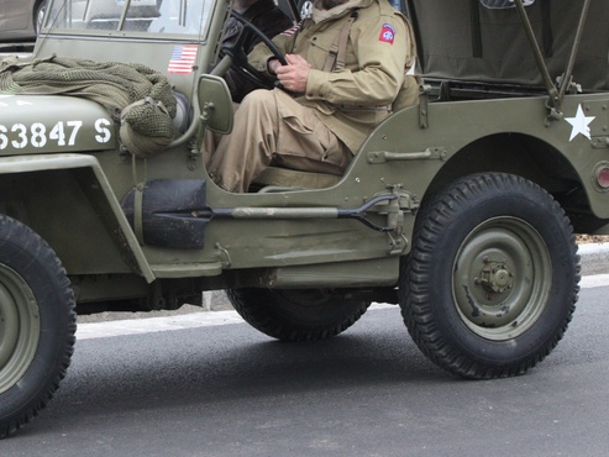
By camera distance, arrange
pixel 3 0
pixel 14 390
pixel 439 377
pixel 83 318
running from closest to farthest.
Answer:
pixel 14 390 < pixel 439 377 < pixel 83 318 < pixel 3 0

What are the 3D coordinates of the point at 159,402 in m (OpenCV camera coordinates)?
(-0.57, 0.68, 6.94)

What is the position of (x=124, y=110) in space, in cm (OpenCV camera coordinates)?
(-65, -42, 630)

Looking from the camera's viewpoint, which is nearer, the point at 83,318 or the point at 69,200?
the point at 69,200

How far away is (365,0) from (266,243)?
46.0 inches

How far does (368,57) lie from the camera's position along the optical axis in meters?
7.05

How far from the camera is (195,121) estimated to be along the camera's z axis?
254 inches

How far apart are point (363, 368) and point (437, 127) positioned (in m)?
1.18

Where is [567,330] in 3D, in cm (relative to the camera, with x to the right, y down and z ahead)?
(126, 49, 850)

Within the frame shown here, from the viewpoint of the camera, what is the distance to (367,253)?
6.99m

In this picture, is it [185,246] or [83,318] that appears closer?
[185,246]

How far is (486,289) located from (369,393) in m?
0.67

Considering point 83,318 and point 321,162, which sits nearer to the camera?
point 321,162

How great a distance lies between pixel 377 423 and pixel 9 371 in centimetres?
140

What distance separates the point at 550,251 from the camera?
742 cm

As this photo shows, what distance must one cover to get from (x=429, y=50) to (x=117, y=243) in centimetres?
227

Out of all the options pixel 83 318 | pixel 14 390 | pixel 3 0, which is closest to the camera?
pixel 14 390

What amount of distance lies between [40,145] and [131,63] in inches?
29.4

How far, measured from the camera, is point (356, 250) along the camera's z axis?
696 cm

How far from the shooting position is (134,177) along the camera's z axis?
21.1 feet

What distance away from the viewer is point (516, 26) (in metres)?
7.92

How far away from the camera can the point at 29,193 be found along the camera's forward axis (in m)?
6.36

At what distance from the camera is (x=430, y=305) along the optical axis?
7099 mm
